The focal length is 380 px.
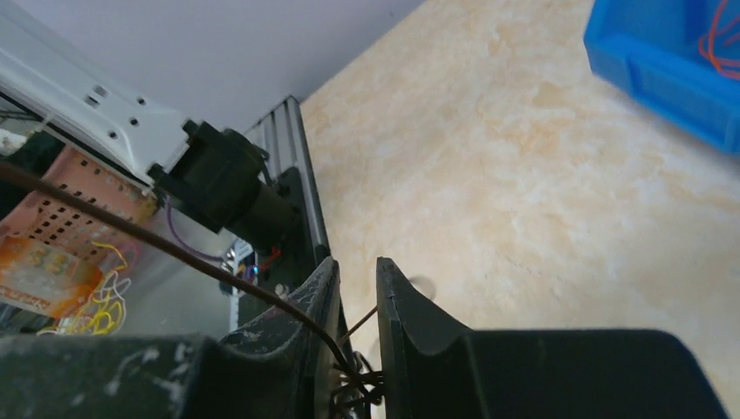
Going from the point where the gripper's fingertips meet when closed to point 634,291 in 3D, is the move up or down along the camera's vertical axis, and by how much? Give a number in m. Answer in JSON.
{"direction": "down", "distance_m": 0.023}

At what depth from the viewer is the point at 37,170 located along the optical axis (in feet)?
2.36

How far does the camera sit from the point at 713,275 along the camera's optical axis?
0.628 ft

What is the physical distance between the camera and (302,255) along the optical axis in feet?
1.25

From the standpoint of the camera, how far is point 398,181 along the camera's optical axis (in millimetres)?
374

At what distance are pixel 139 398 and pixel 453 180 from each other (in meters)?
0.32

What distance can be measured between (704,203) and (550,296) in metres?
0.10

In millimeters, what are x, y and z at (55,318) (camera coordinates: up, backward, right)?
(-190, -666, -563)

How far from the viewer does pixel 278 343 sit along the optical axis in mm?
68

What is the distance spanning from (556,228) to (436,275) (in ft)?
0.30

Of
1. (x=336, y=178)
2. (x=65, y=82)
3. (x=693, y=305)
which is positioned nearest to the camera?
(x=693, y=305)

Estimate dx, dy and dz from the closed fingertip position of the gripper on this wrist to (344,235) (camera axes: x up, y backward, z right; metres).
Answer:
(-0.003, -0.228, -0.022)

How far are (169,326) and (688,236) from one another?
0.51m

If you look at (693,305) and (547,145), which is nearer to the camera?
(693,305)

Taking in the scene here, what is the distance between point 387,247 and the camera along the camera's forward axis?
334 millimetres

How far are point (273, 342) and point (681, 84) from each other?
9.60 inches

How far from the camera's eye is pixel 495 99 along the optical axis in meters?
0.35

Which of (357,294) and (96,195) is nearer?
(357,294)

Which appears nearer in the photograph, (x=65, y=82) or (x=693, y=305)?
(x=693, y=305)

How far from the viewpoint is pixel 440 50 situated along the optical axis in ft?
1.50

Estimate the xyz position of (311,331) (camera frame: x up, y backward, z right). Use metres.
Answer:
(-0.025, -0.080, -0.012)

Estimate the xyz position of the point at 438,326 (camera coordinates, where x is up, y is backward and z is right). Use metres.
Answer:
(-0.024, -0.080, 0.015)

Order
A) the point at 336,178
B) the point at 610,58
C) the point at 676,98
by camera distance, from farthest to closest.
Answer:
1. the point at 336,178
2. the point at 610,58
3. the point at 676,98

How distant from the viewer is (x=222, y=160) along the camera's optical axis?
34.0 centimetres

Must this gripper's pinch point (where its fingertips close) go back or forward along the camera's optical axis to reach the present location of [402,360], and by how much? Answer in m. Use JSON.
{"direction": "back", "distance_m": 0.081}

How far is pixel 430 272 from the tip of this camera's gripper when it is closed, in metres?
0.15

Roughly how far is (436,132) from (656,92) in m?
0.19
